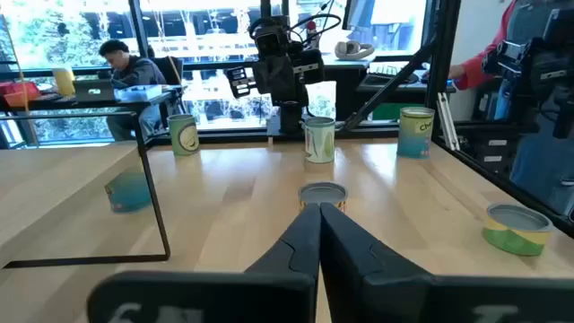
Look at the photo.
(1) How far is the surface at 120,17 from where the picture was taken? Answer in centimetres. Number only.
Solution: 287.0
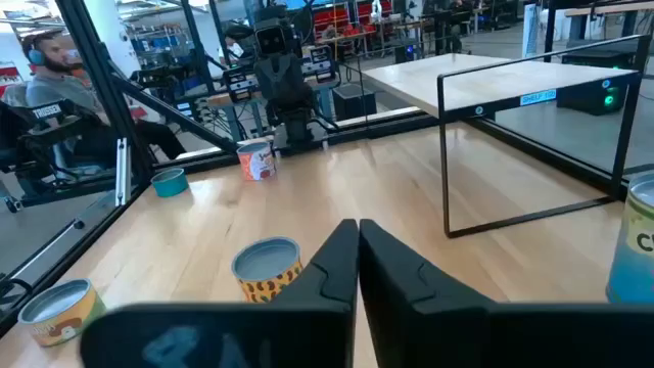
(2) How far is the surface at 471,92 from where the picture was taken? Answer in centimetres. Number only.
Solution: 35.4
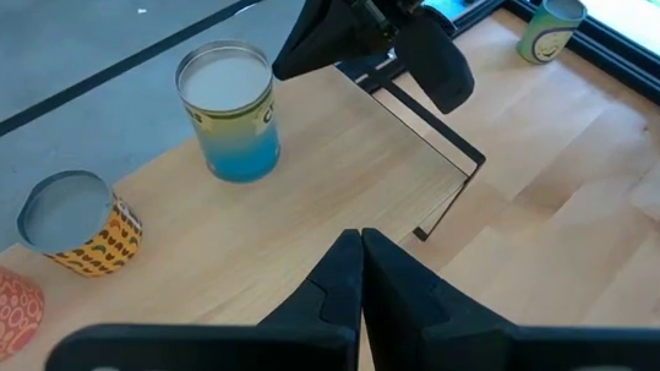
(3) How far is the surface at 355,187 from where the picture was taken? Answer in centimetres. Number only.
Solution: 34.6
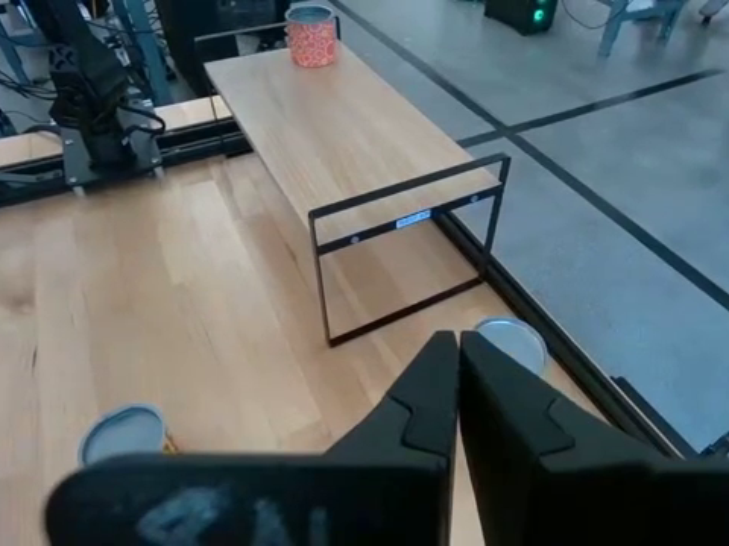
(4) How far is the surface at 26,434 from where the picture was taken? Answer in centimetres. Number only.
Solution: 47.3
